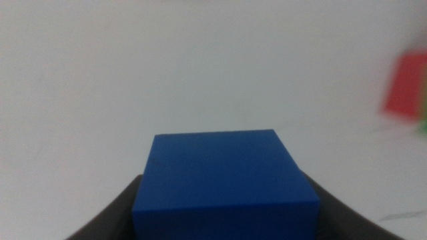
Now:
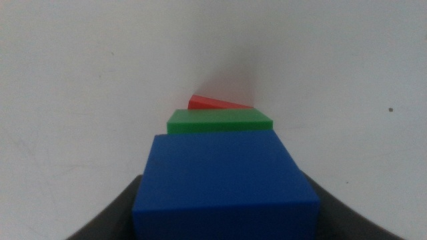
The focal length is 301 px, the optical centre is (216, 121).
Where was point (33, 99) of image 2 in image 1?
[241, 66]
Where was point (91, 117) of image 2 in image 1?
[291, 80]
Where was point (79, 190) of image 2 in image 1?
hidden
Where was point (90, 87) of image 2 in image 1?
[292, 52]
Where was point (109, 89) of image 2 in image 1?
[310, 53]
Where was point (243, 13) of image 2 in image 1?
out of view
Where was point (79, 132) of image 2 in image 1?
[280, 94]
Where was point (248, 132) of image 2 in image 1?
moved
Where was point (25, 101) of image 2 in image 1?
[233, 68]
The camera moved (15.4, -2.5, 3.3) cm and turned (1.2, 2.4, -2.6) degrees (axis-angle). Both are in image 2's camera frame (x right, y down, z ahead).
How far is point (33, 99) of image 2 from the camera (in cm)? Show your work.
Same point in image 1: (241, 66)
Lens distortion: small
Without the rotation = (241, 66) rotated by (-1.2, -2.4, 2.6) degrees = (231, 74)
Parallax in x = 231 - 33 = 198 px
Pixels from centre = 231 - 216 = 15 px
Depth = (focal length · move right - pixels from centre · move ahead) / parallax = (301 · 15.4 - 15 · 3.3) / 198 = (4635.4 - 49.5) / 198 = 4585.9 / 198 = 23.2 cm
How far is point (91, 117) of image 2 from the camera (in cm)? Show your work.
Same point in image 1: (291, 80)
Lens distortion: small
Without the rotation = (291, 80) rotated by (-1.2, -2.4, 2.6) degrees = (279, 90)
Parallax in x = 279 - 91 = 188 px
Pixels from centre = 279 - 216 = 63 px
Depth = (focal length · move right - pixels from centre · move ahead) / parallax = (301 · 15.4 - 63 · 3.3) / 188 = (4635.4 - 207.9) / 188 = 4427.5 / 188 = 23.6 cm
